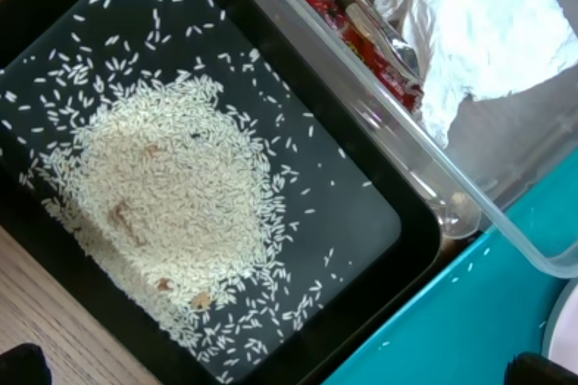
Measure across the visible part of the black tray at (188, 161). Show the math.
Real size ≈ 20.4 cm
Endpoints: (57, 279), (301, 60)
Size in pixels = sqrt((301 - 57)^2 + (279 - 60)^2) = 328 px
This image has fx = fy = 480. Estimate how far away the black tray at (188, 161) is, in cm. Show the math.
Distance = focal length * real size / size in pixels = 480 * 20.4 / 328 = 29.9 cm
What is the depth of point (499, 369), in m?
0.342
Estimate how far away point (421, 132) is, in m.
0.275
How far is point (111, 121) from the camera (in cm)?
30.0
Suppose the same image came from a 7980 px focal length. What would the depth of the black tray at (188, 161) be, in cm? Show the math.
Distance = focal length * real size / size in pixels = 7980 * 20.4 / 328 = 496.3 cm
